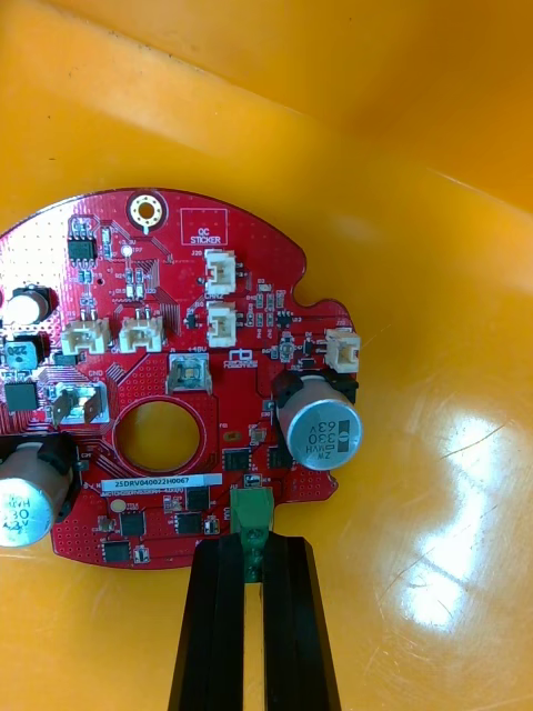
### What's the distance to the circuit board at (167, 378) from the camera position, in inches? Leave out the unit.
3.9

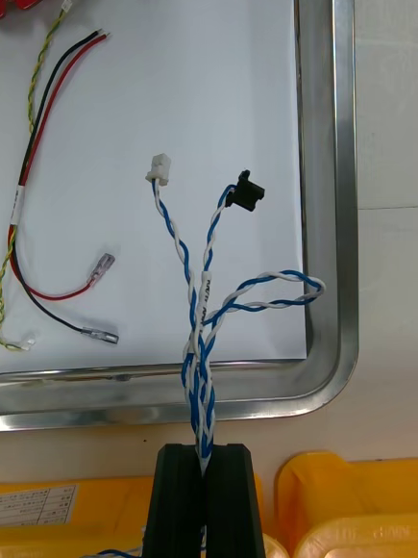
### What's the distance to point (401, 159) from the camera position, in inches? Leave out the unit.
8.9

